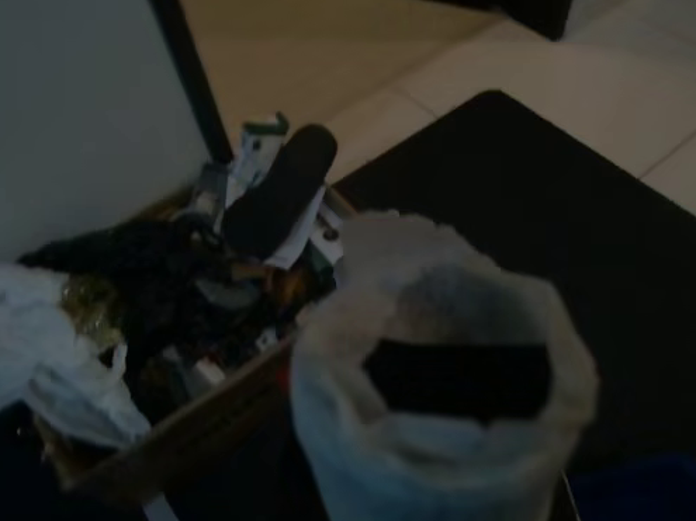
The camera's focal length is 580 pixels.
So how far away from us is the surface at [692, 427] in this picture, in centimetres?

71.1

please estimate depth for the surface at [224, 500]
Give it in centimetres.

70.6

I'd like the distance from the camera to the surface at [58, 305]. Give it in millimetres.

612

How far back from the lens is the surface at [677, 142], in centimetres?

104.5

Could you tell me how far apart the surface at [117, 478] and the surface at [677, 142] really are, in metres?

1.059

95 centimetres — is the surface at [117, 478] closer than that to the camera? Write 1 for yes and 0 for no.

1

